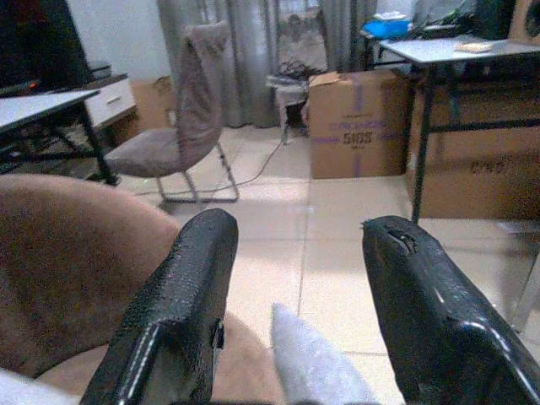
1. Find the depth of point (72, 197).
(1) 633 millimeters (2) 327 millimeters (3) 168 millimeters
1
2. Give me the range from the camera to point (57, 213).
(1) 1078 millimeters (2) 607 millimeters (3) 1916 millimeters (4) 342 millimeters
2
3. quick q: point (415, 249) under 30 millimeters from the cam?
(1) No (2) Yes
1
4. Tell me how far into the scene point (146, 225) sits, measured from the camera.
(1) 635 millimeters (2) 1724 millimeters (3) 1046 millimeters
1
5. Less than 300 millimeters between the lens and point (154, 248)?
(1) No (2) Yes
1
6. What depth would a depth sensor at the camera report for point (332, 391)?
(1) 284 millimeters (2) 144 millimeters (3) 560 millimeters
3
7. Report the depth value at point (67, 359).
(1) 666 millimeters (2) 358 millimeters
1
